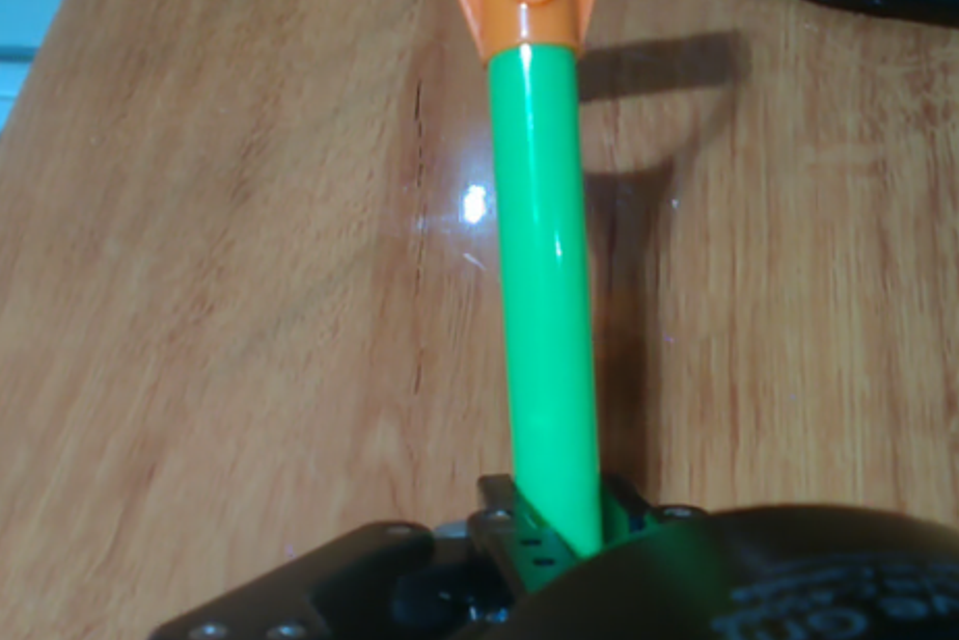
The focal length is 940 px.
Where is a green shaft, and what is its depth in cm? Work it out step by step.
Location: (532, 71)
Opposite edges: (505, 304), (588, 299)
Span in pixels = √((588 - 505)² + (304 - 299)²) = 83 px
Physical span ≈ 1.5 cm
Depth = focal length × physical span / span in pixels = 940 × 1.5 / 83 = 17.0 cm
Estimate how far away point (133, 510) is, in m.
0.30
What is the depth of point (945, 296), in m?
0.29
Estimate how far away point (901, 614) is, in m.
0.08
